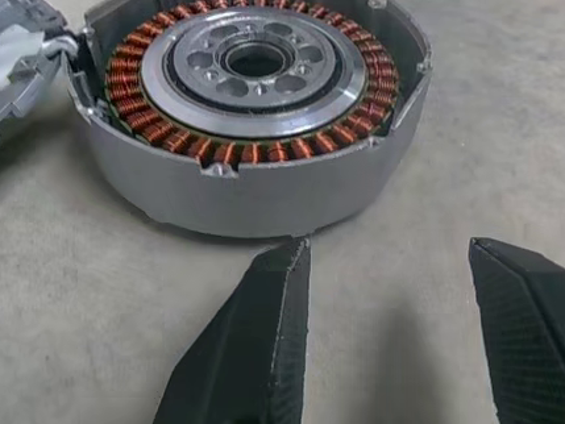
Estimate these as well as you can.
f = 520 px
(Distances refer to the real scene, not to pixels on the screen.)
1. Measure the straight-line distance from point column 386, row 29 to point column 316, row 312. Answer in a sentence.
Going straight from point column 386, row 29 to point column 316, row 312 covers 88 millimetres.
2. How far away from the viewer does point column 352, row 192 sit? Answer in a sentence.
Point column 352, row 192 is at a depth of 122 millimetres.
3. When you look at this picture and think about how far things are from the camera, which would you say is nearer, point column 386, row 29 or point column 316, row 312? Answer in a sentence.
Looking at point column 386, row 29 and point column 316, row 312, what sits nearer the lens is point column 316, row 312.
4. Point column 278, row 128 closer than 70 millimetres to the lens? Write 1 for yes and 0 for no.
0
